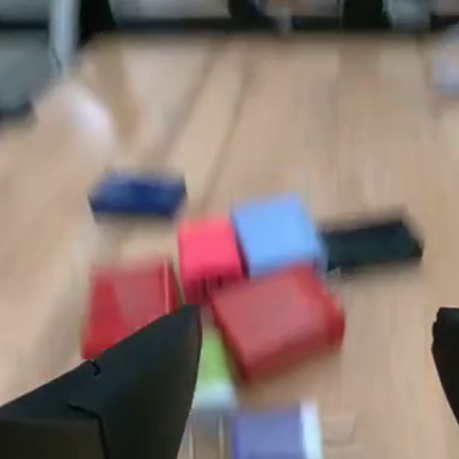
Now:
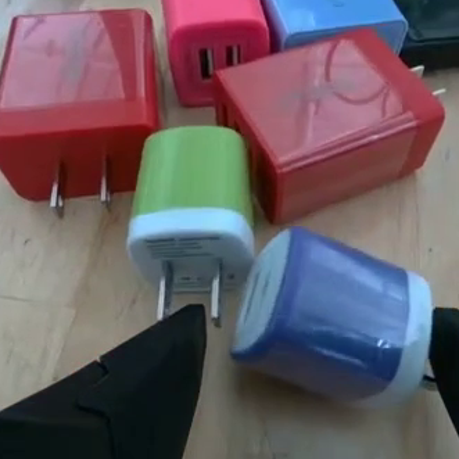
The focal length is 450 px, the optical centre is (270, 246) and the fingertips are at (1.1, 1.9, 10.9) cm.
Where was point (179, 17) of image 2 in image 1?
[188, 262]
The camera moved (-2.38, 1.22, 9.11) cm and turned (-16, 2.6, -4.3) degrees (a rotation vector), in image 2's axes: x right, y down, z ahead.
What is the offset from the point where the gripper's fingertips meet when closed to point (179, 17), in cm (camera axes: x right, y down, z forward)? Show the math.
In image 1: (188, 262)
Lens distortion: small
With the camera's turn undone = (188, 262) rotated by (16, -2.6, 4.3) degrees = (167, 126)
Shift in y = 126 - 17 = 109 px
Pixels from centre = 126 - 246 = -120 px
Depth = (focal length * move down - pixels from centre * move ahead) / shift = (450 * 1.22 - (-120) * 9.11) / 109 = (549 - (-1093.2)) / 109 = 1642.2 / 109 = 15.1 cm
Right of the camera = (x - centre x) * depth / focal length = (179 - 270) * 15.1 / 450 = -3.1 cm
Down from the camera = (y - centre y) * depth / focal length = (17 - 246) * 15.1 / 450 = -7.7 cm
From the fingertips = (right, down, depth) - fingertips = (-3.1, -7.7, 15.1) - (1.1, 1.9, 10.9) = (-4.2, -9.6, 4.2) cm
Between the fingers? no
